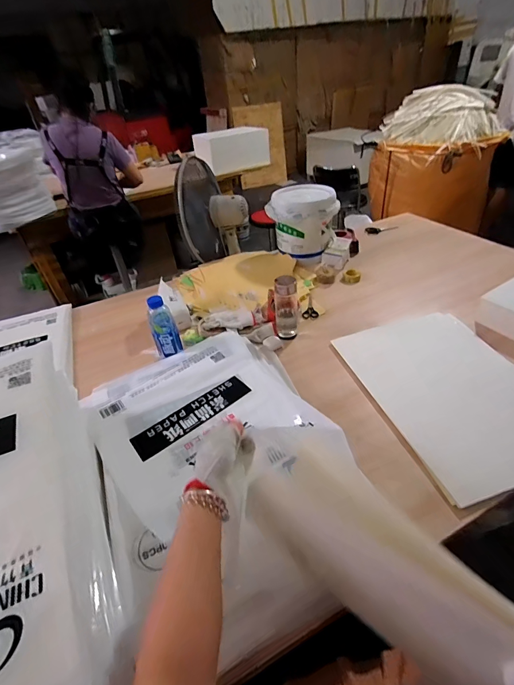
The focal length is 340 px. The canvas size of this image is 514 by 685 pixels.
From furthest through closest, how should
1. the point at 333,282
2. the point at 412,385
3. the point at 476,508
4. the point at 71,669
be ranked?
the point at 333,282
the point at 412,385
the point at 476,508
the point at 71,669

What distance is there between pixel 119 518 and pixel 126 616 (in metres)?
0.14

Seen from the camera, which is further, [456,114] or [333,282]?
[456,114]

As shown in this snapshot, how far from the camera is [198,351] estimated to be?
910 millimetres

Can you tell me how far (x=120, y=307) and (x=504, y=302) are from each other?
4.847ft

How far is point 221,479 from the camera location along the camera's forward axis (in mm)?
454

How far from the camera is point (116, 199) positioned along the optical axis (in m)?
1.91

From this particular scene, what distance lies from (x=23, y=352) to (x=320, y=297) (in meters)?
0.86

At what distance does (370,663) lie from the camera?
51.5cm

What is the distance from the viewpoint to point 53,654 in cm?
29.0

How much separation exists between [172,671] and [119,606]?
0.850ft

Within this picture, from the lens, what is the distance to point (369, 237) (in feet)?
5.17

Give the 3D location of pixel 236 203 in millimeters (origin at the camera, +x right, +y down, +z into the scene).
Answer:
(-85, -562, 1390)

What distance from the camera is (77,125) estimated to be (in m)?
1.67

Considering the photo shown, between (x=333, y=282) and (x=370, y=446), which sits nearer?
(x=370, y=446)

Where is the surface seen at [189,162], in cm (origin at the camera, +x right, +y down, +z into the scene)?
(-27.5, -72.7, 138.4)

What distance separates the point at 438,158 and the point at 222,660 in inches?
88.61

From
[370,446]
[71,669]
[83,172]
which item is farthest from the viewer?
[83,172]

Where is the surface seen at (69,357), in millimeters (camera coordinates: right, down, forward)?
(-563, 44, 1029)

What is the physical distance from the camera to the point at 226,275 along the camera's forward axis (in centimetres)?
127.6

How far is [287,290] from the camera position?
937 millimetres

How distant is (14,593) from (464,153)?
7.736ft

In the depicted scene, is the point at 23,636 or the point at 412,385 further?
the point at 412,385
